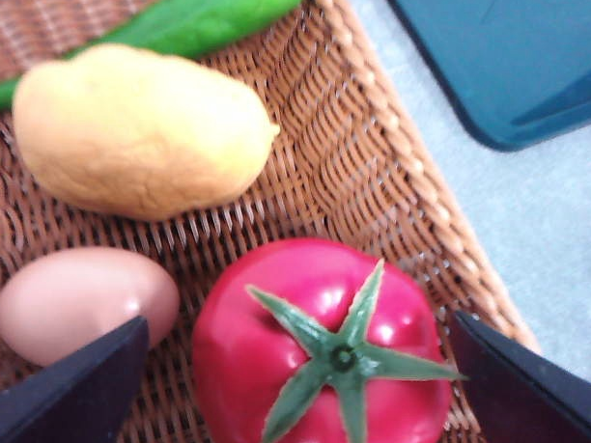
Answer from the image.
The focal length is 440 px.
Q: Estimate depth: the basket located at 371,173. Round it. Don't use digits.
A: seven inches
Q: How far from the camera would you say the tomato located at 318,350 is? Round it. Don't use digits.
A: five inches
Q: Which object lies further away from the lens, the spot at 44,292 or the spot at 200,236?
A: the spot at 200,236
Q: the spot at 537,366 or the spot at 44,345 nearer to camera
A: the spot at 537,366
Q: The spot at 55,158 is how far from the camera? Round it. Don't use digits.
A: six inches
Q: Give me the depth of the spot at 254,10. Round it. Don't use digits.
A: seven inches
